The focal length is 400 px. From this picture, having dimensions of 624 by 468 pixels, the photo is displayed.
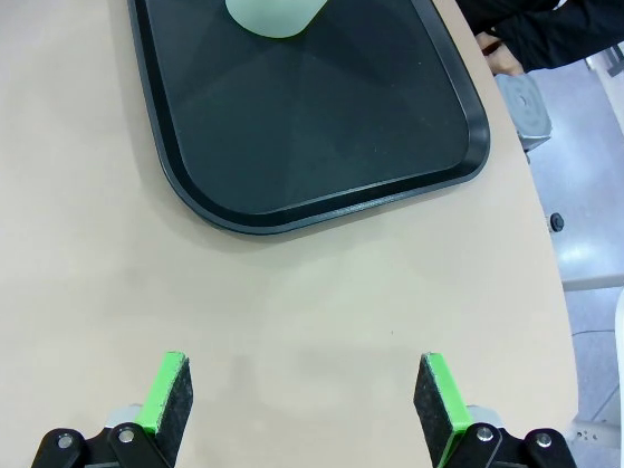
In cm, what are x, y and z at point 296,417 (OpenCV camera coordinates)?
(-0.9, 11.4, 23.2)

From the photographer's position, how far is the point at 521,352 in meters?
0.31

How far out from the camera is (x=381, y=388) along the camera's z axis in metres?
0.26

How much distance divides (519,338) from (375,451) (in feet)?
0.53

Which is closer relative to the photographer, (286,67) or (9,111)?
(9,111)

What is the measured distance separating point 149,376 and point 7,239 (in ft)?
0.39

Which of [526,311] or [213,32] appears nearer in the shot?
[213,32]

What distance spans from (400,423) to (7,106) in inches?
13.41

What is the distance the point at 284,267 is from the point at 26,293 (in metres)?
0.16

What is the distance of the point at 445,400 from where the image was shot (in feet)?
0.32

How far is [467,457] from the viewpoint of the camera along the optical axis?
7.6cm

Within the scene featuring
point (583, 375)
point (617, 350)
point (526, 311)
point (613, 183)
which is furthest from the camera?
point (613, 183)

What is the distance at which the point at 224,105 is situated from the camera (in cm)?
24.5

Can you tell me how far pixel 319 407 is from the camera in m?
0.24

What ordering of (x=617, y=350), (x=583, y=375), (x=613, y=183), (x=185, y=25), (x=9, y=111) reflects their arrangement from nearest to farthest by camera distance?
(x=9, y=111) < (x=185, y=25) < (x=617, y=350) < (x=583, y=375) < (x=613, y=183)

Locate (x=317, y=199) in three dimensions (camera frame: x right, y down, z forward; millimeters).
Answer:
(4, -22, 256)

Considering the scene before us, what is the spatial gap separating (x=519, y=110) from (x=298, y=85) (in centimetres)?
96.0

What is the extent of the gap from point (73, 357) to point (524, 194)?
1.241ft

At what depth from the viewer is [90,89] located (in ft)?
0.72

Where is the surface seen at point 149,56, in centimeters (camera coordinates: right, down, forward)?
(-10.3, -11.4, 22.5)

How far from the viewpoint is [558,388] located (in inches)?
12.63

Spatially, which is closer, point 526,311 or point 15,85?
point 15,85

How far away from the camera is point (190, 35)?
246mm
